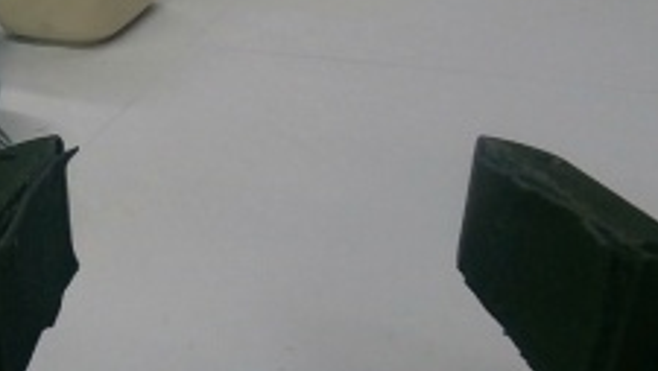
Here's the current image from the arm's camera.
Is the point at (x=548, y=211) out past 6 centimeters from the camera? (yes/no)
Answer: Yes
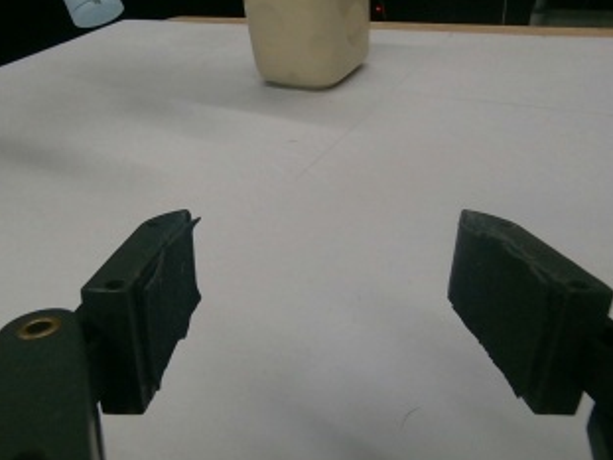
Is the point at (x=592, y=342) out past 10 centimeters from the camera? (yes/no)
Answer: No
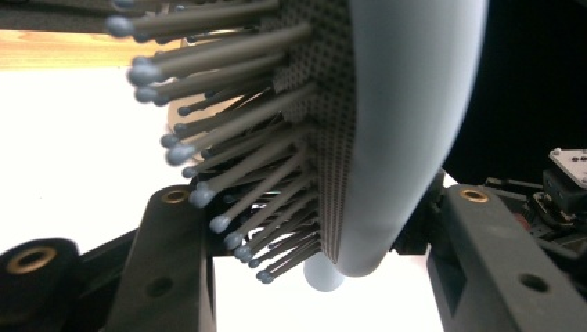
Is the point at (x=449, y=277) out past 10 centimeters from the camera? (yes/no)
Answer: No
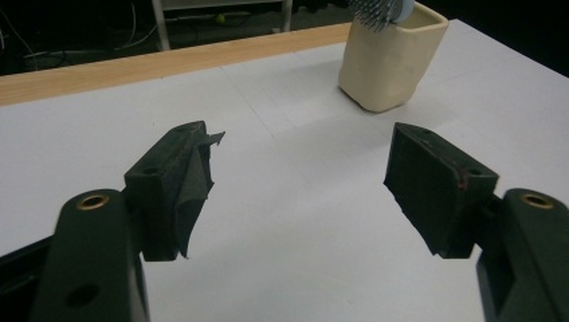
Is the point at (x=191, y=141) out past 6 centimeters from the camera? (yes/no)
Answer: Yes
